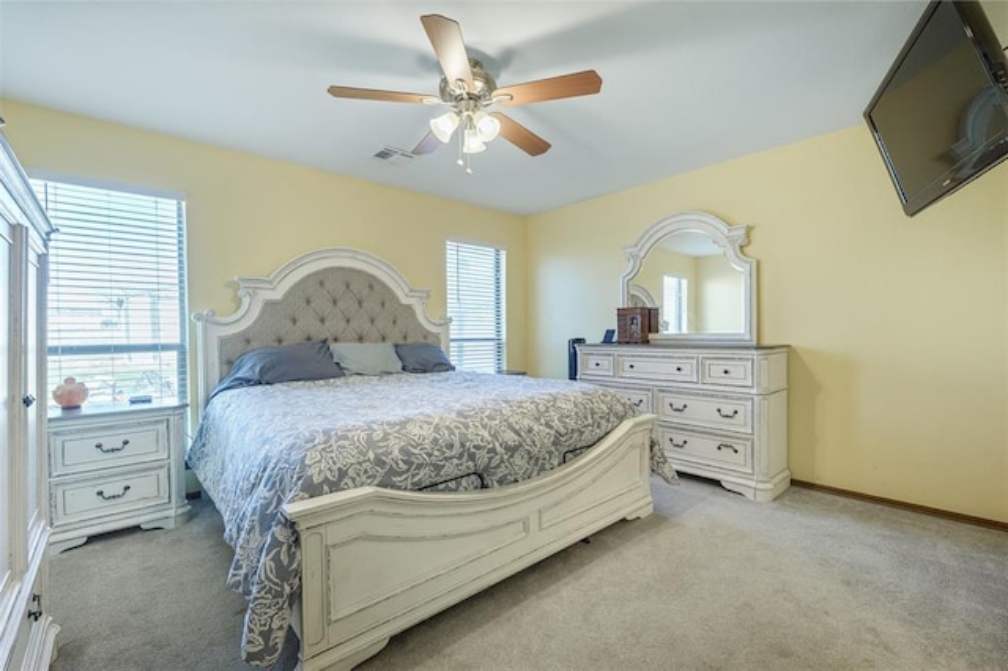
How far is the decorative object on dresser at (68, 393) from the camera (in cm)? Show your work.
Endpoints: (52, 393), (88, 393)
Physical span ~ 20.6 cm
Apparent span = 88 - 52 = 36 px
Focal length ~ 450 px
Depth = focal length * physical span / apparent span = 450 * 20.6 / 36 = 257.5 cm
